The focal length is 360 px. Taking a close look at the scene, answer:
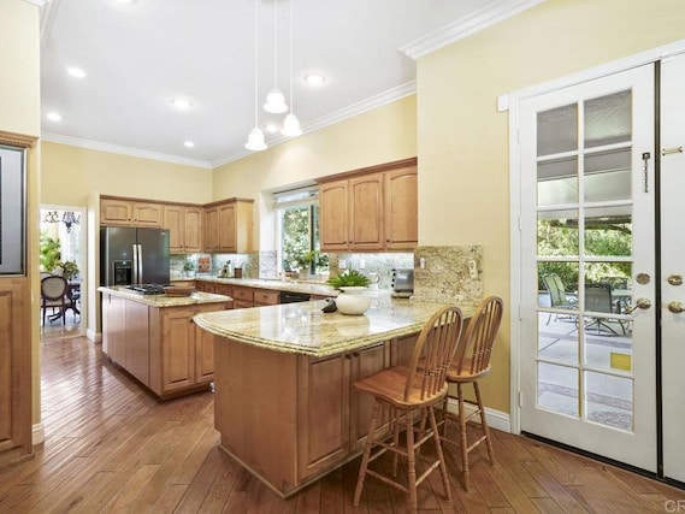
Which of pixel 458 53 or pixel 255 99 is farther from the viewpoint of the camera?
pixel 255 99

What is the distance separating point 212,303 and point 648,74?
365cm

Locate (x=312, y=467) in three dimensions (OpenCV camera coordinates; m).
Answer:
(-0.16, 1.13, 1.92)

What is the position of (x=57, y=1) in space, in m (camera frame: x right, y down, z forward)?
(-2.03, -1.82, 2.52)

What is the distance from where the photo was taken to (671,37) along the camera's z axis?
6.72 ft

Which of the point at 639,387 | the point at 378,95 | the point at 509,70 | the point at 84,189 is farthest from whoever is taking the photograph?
the point at 84,189

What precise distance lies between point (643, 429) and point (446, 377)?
1.25m

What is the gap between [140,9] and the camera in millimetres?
2601

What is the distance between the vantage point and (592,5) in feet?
7.52

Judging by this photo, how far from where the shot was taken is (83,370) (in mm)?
4089

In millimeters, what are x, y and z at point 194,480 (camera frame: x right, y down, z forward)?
(-864, 1306, 2072)

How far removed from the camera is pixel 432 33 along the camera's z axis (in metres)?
2.95

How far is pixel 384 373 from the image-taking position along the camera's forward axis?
2.07 m

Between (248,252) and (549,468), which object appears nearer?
(549,468)

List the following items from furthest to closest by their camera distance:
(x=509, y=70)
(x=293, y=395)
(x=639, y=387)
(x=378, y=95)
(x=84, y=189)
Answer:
(x=84, y=189), (x=378, y=95), (x=509, y=70), (x=639, y=387), (x=293, y=395)

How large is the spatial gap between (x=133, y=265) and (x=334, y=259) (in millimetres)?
3189

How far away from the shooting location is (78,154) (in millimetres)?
5517

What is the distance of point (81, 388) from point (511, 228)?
4221 mm

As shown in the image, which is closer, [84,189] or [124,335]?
[124,335]

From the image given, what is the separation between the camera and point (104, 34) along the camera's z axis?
2.90 m

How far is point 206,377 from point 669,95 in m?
4.05

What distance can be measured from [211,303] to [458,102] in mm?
2836

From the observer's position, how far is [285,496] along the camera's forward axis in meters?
1.90
